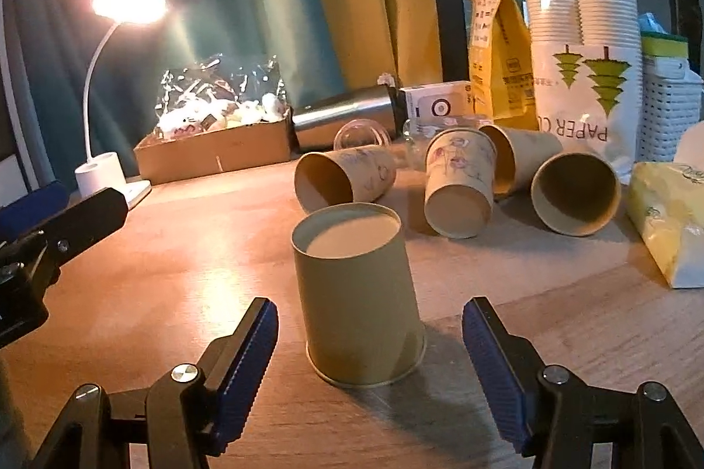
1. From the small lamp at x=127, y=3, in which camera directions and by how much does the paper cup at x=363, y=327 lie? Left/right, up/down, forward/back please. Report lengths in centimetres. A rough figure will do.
right 32 cm, then down 33 cm, then back 18 cm
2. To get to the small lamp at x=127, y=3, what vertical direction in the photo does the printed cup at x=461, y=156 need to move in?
up
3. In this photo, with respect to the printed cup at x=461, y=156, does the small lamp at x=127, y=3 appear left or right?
left
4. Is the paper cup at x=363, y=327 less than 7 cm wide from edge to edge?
yes
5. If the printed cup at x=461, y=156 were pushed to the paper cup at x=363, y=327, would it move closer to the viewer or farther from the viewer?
closer
